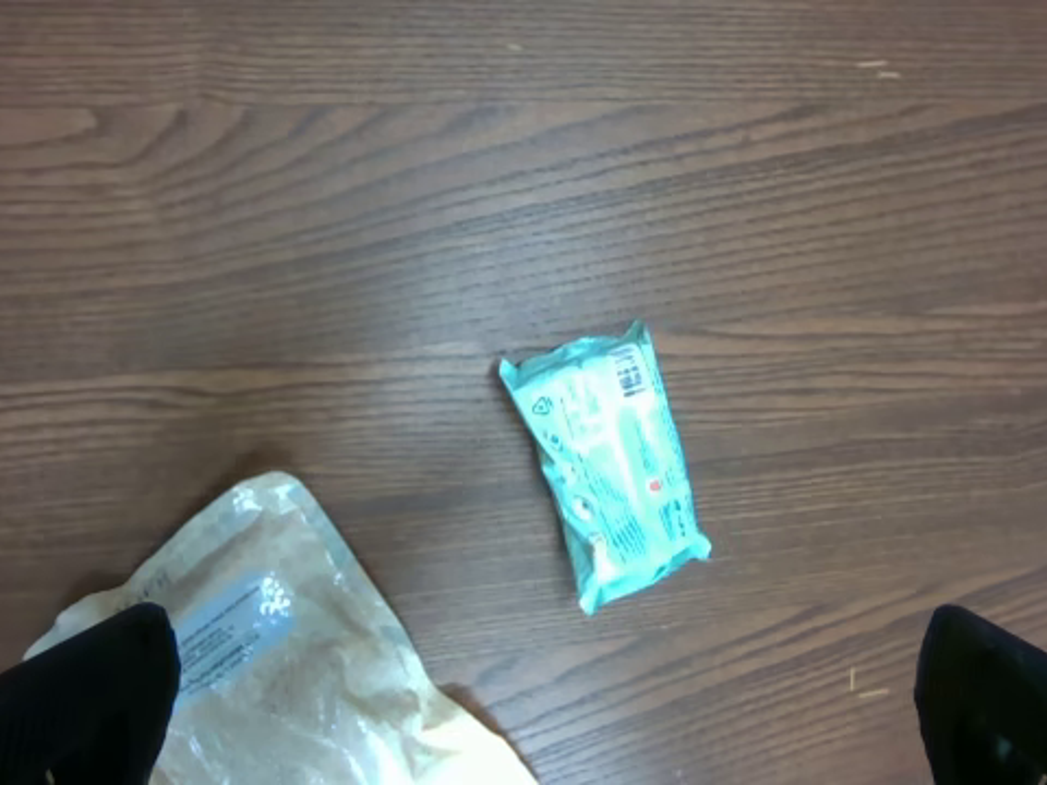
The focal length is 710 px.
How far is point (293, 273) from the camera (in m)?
0.340
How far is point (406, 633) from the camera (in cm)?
35.6
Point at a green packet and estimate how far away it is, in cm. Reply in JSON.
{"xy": [587, 389], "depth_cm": 34.5}
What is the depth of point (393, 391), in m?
0.351
